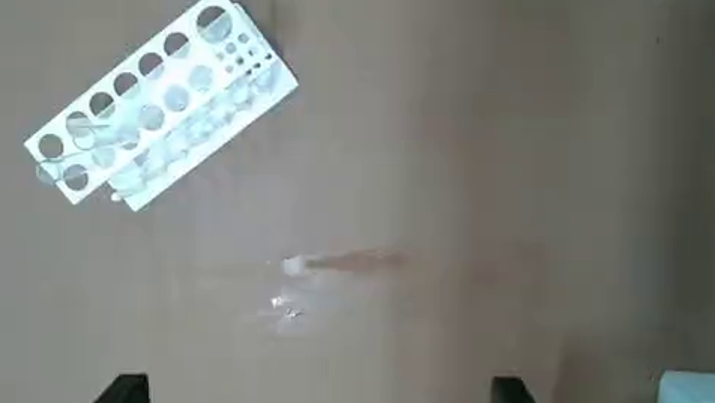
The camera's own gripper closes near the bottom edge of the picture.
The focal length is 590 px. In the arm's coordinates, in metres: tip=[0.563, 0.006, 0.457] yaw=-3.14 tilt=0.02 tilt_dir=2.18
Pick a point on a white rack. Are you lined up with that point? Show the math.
White rack: pixel (158, 99)
Where the gripper would land: (350, 182)
Error right in the picture ≈ -0.164 m
Error up in the picture ≈ 0.083 m
Picture right, in the arm's axes = (cos(yaw), sin(yaw)) = (cos(-3.14), sin(-3.14)) = (-1.000, -0.002)
Picture up, in the arm's axes = (-sin(yaw), cos(yaw)) = (0.002, -1.000)
Move = error right × picture right + error up × picture up = -0.164 × (-1.000, -0.002) + 0.083 × (0.002, -1.000) = (0.164, -0.083) m
Target = tip + move = (0.563, 0.006) + (0.164, -0.083) = (0.727, -0.077) m
Length of the move = √(0.164² + (-0.083)²) = 0.184 m
Lined up (within 0.02 m)? 0.184 ≥ 0.02, so no
